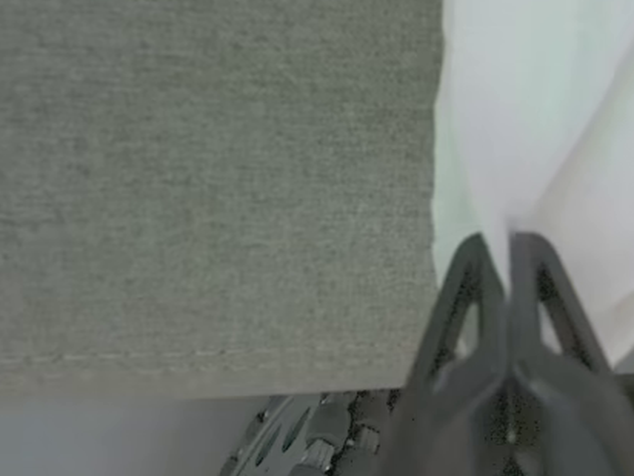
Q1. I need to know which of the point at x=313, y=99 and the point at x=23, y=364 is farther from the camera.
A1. the point at x=23, y=364

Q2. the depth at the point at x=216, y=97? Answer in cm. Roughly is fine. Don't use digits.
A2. fifteen centimetres

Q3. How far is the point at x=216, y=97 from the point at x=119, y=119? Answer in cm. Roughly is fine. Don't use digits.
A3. two centimetres

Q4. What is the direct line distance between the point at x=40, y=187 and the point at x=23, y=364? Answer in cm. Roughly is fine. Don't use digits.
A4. four centimetres

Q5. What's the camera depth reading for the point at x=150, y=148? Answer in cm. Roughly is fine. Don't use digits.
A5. fifteen centimetres

